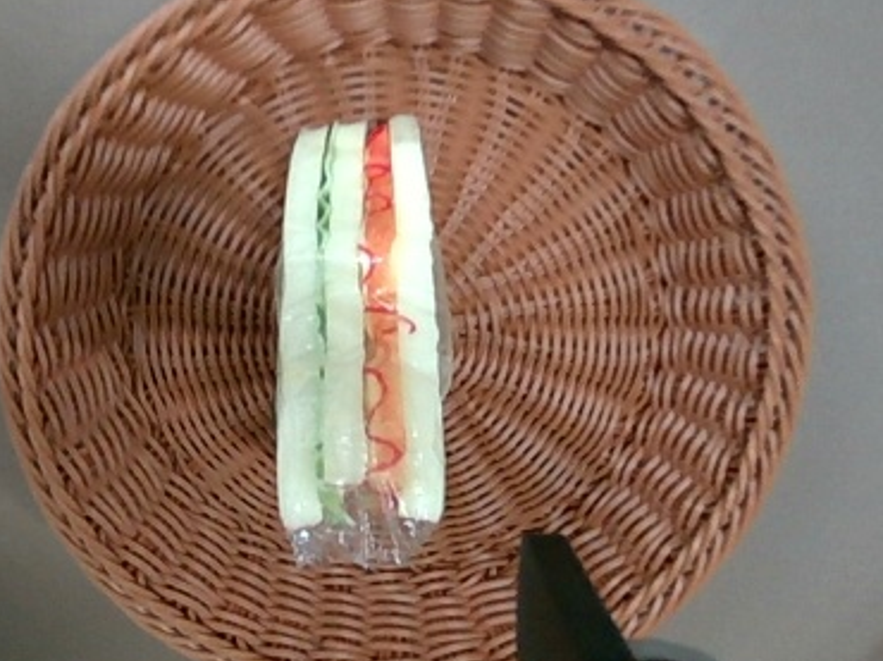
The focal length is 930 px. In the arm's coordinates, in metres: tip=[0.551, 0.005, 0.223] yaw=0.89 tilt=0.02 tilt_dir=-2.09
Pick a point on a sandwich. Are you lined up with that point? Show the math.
Sandwich: pixel (363, 347)
Where the gripper would land: (287, 353)
Offset right in the image ≈ 0.024 m
Offset up in the image ≈ 0.001 m
Image right, in the arm's axes = (cos(yaw), sin(yaw)) = (cos(0.89), sin(0.89)) = (0.629, 0.777)
Image up, in the arm's axes = (-sin(yaw), cos(yaw)) = (-0.777, 0.629)
Move = offset right × image right + offset up × image up = 0.024 × (0.629, 0.777) + 0.001 × (-0.777, 0.629) = (0.014, 0.019) m
Goal = tip + move = (0.551, 0.005) + (0.014, 0.019) = (0.565, 0.024) m
Length of the move = √(0.014² + 0.019²) = 0.024 m
Lined up (within 0.02 m)? 0.024 ≥ 0.02, so no
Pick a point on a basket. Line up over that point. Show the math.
Basket: pixel (626, 287)
Where the gripper would land: (287, 353)
Offset right in the image ≈ 0.131 m
Offset up in the image ≈ 0.000 m
Image right, in the arm's axes = (cos(yaw), sin(yaw)) = (cos(0.89), sin(0.89)) = (0.629, 0.777)
Image up, in the arm's axes = (-sin(yaw), cos(yaw)) = (-0.777, 0.629)
Move = offset right × image right + offset up × image up = 0.131 × (0.629, 0.777) + 0.000 × (-0.777, 0.629) = (0.082, 0.102) m
Goal = tip + move = (0.551, 0.005) + (0.082, 0.102) = (0.633, 0.107) m
Length of the move = √(0.082² + 0.102²) = 0.131 m
Lined up before the move (within 0.02 m)? 0.131 ≥ 0.02, so no
